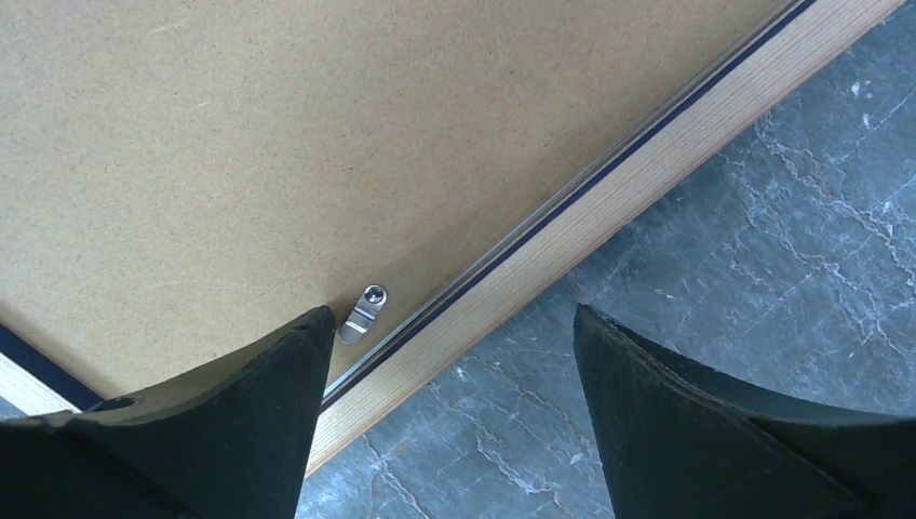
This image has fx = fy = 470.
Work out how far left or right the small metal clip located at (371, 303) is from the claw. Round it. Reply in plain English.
The lateral shift required before the jaws line up with the small metal clip located at (371, 303) is 3 cm to the left.
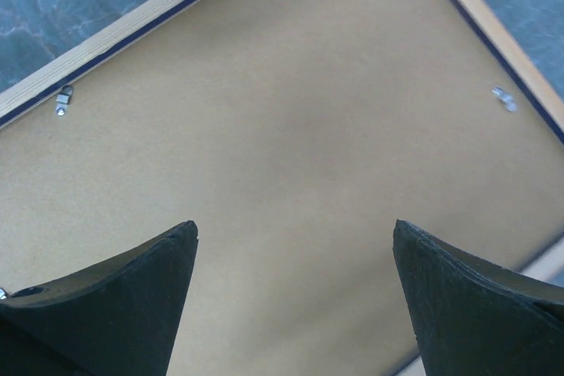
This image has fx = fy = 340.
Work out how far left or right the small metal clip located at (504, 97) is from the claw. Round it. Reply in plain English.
The lateral shift required before the jaws line up with the small metal clip located at (504, 97) is 16 cm to the right.
